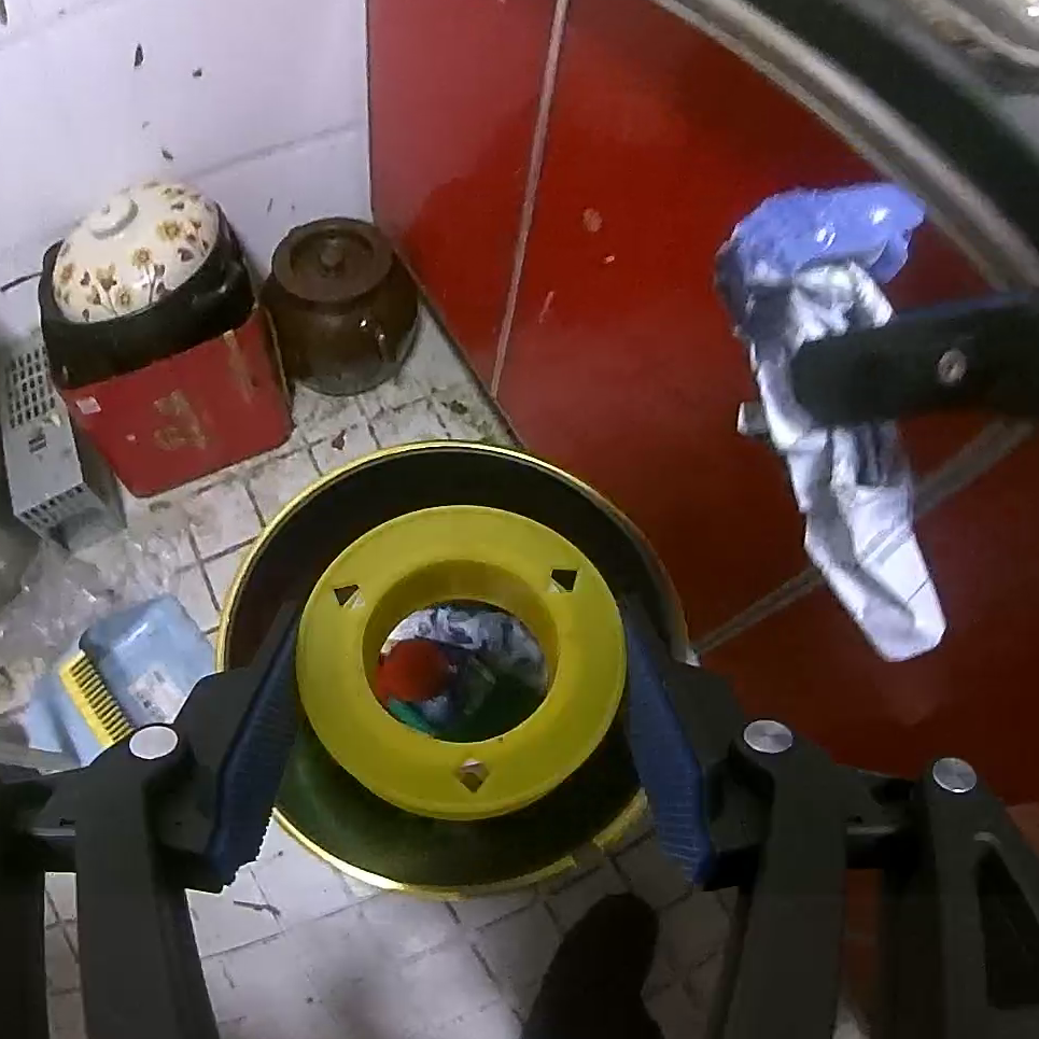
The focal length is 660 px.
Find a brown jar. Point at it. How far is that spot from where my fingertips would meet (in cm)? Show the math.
Where the fingertips would meet: pixel (451, 621), depth ~ 13.1 cm
Brown jar: pixel (339, 310), depth ~ 82.6 cm
Forward = object depth - fingertip depth = 82.6 - 13.1 = 69.5 cm
Right of the fingertips ~ -14.5 cm
Down from the fingertips ~ -21.1 cm
Distance = sqrt(forward**2 + right**2 + down**2) = sqrt(69.5**2 + (-14.5)**2 + (-21.1)**2) = 74.1 cm
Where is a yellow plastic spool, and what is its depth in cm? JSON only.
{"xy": [463, 676], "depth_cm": 50.3}
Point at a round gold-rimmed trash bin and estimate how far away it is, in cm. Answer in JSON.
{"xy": [280, 536], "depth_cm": 35.7}
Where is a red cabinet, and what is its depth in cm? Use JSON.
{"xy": [668, 202], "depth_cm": 40.2}
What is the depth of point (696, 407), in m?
0.471
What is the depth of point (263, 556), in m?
0.349
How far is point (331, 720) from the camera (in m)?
0.100
